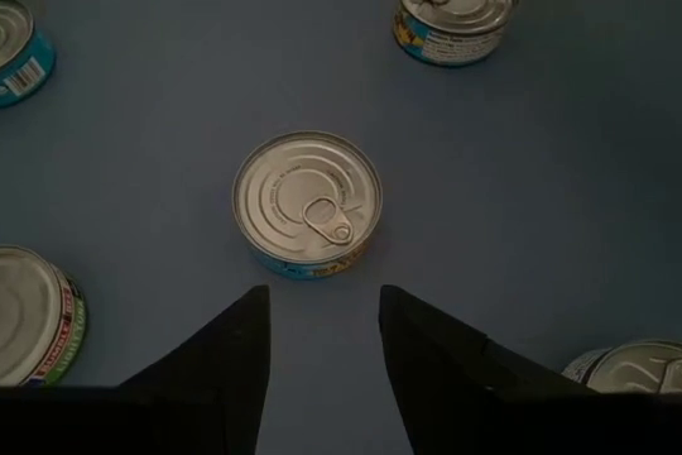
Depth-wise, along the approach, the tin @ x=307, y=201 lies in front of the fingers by 13.0 cm.
